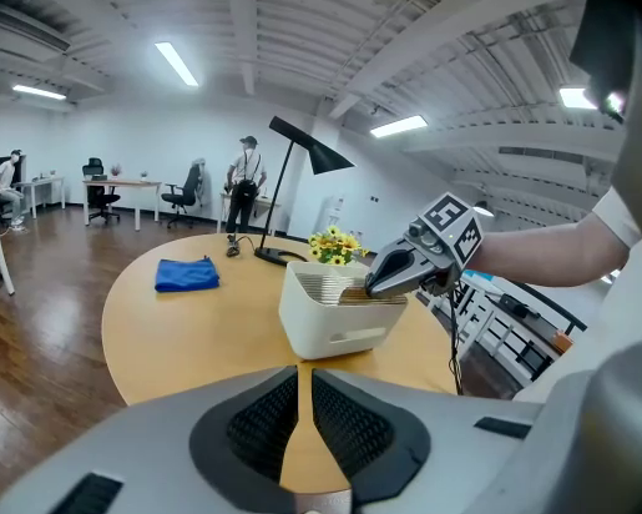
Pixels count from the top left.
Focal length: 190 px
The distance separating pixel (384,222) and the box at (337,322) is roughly 3.9 m.
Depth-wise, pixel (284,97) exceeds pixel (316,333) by 2.5 m.
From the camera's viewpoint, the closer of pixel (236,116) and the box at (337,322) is the box at (337,322).
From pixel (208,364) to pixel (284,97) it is 3.8 m.
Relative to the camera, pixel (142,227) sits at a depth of 2.2 m.
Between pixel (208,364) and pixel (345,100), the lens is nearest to pixel (208,364).
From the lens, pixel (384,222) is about 3.9 m away.
